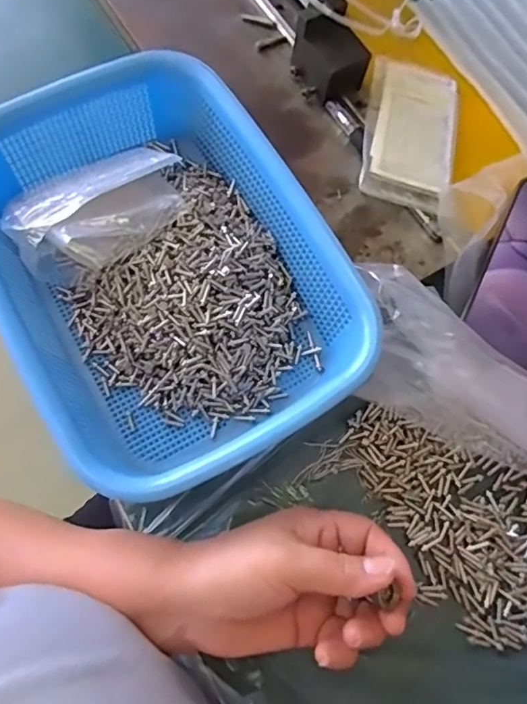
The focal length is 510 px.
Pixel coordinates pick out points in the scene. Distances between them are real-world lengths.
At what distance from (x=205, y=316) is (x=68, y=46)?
0.329 m

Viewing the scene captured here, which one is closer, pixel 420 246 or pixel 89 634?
pixel 89 634

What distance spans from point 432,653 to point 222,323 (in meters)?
0.247

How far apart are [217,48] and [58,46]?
0.159 m

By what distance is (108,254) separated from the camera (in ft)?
1.209

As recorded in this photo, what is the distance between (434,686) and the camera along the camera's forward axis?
316mm

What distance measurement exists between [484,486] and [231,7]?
0.461 m

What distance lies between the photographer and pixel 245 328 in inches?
14.03

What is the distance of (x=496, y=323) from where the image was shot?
0.381 m

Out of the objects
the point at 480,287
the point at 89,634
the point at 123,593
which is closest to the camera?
the point at 89,634

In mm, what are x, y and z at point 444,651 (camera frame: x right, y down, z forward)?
(112, 186, 327)

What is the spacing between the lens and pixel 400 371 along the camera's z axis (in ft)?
1.224

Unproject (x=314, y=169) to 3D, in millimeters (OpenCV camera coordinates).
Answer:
(41, -147, 414)

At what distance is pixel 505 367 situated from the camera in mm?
334

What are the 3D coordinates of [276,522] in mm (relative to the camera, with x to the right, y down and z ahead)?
(7, 100, 302)

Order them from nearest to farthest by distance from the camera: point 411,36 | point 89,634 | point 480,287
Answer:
1. point 89,634
2. point 480,287
3. point 411,36

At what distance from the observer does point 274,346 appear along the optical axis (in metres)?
0.369

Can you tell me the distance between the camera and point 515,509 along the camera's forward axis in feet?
1.187

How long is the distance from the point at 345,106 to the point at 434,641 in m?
0.400

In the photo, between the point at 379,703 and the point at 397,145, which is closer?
the point at 379,703

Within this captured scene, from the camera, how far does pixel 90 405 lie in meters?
0.340

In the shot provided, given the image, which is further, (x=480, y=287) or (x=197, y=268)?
(x=480, y=287)
